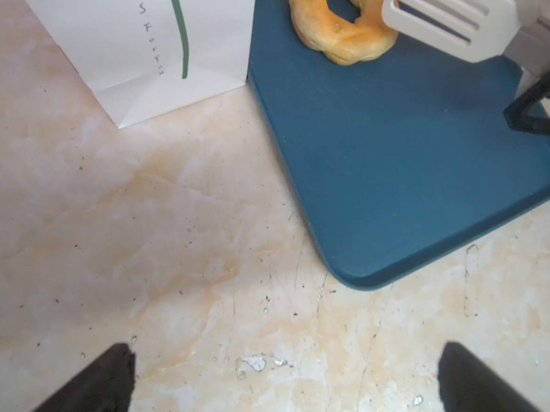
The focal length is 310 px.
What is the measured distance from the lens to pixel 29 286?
0.726 feet

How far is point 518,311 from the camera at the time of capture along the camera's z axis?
268mm

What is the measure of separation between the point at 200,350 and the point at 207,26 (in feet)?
0.657

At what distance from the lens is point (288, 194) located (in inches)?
10.21

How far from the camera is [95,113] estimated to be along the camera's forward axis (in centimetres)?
25.0

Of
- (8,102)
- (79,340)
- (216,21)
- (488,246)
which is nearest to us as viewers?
(216,21)

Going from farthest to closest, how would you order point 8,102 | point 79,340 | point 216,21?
point 8,102
point 79,340
point 216,21

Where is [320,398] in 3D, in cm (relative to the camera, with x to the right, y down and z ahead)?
(3.3, 12.7, 23.4)

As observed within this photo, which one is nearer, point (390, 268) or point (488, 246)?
point (390, 268)

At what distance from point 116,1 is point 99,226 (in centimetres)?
14.5

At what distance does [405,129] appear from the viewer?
0.922 ft

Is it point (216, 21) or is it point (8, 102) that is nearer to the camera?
point (216, 21)

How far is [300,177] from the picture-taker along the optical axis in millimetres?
260

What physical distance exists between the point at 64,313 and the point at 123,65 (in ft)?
0.516

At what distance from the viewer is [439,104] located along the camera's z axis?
29.2 centimetres

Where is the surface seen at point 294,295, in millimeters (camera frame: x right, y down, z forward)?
(15, 63, 245)

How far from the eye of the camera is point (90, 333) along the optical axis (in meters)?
0.221

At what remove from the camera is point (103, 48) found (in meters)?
0.170

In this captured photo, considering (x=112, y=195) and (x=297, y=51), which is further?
(x=297, y=51)

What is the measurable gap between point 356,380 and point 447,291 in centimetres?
10.2

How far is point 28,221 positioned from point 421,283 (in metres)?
0.299

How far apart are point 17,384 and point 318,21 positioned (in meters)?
0.323

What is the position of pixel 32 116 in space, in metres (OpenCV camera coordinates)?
(-0.184, -0.064, 0.243)
